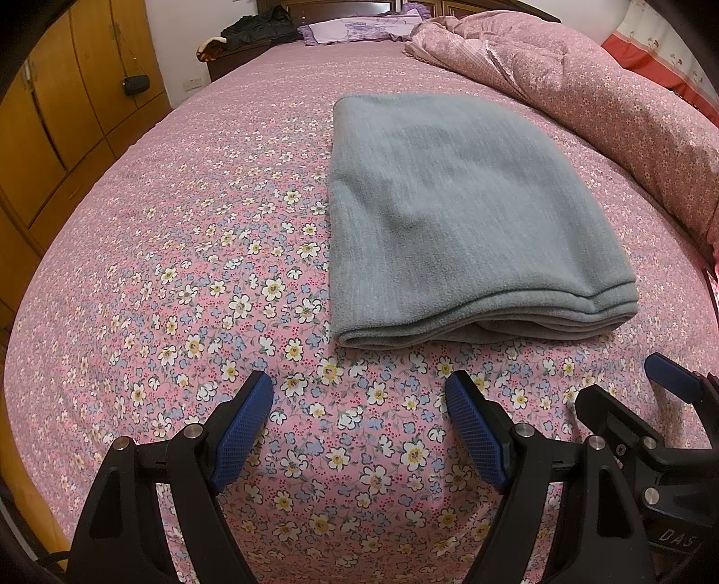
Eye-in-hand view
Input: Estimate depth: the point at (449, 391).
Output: 10.2cm.
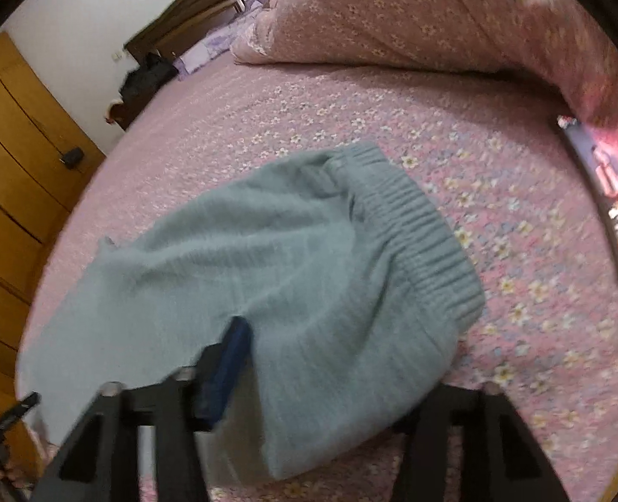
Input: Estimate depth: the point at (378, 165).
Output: 12.6cm.
